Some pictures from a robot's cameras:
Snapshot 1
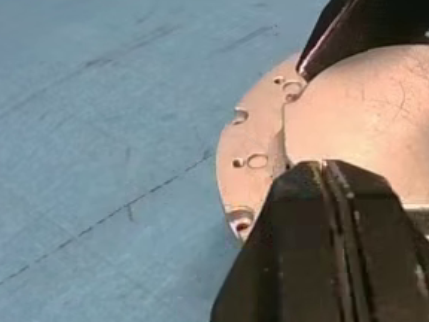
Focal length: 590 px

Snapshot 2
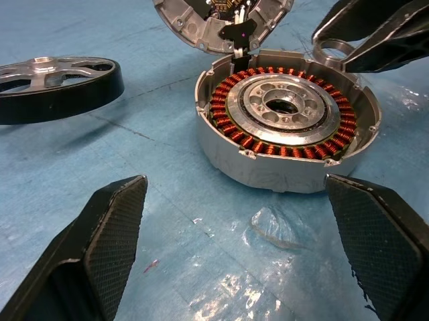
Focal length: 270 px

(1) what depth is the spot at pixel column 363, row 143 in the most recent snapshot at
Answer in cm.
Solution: 12.8 cm.
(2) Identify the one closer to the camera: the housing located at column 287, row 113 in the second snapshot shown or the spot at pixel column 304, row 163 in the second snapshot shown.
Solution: The spot at pixel column 304, row 163 in the second snapshot shown.
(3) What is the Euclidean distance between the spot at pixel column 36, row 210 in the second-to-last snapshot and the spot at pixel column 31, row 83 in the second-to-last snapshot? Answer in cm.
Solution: 8.2 cm.
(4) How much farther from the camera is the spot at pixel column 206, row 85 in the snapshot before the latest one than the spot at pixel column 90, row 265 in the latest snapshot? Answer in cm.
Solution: 17.4 cm.
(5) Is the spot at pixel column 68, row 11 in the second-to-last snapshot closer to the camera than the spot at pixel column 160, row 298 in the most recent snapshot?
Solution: Nope.
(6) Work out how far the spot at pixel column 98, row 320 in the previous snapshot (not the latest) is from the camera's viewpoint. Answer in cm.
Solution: 16.7 cm.
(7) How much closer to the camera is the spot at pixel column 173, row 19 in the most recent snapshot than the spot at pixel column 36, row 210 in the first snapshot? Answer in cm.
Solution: 5.4 cm.
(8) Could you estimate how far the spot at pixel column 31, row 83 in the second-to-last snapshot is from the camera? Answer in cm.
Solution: 26.6 cm.
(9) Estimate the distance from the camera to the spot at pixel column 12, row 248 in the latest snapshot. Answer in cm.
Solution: 11.8 cm.
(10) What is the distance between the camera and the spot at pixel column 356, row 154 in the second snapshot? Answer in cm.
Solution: 11.7 cm.
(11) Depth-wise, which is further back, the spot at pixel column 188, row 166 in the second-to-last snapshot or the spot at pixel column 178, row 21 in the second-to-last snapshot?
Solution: The spot at pixel column 178, row 21 in the second-to-last snapshot.
